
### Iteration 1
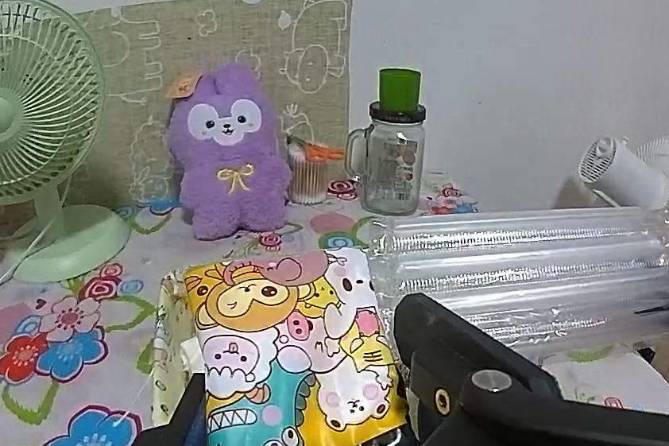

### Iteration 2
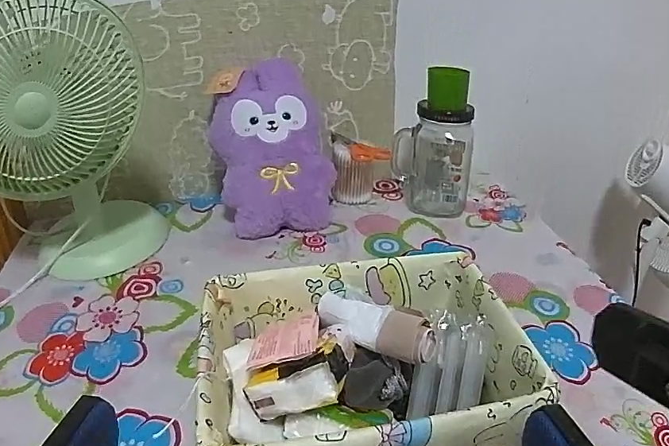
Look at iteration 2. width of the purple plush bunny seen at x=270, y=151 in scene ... 5 inches.
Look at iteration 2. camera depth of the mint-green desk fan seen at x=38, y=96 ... 14 inches.
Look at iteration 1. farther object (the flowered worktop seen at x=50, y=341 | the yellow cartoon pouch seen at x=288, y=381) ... The flowered worktop.
